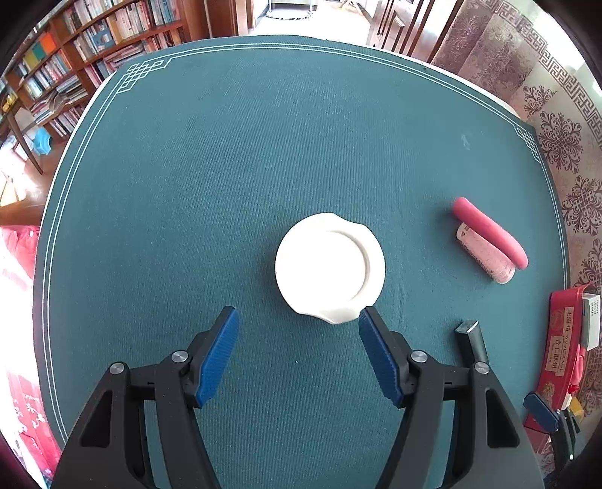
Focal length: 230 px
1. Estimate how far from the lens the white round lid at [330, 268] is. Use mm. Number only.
135
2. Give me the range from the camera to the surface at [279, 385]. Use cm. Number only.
13.0
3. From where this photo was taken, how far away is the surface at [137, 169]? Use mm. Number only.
155
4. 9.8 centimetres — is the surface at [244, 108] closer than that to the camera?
no
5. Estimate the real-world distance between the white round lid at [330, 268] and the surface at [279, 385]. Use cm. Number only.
8.1
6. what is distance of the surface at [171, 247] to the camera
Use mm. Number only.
143
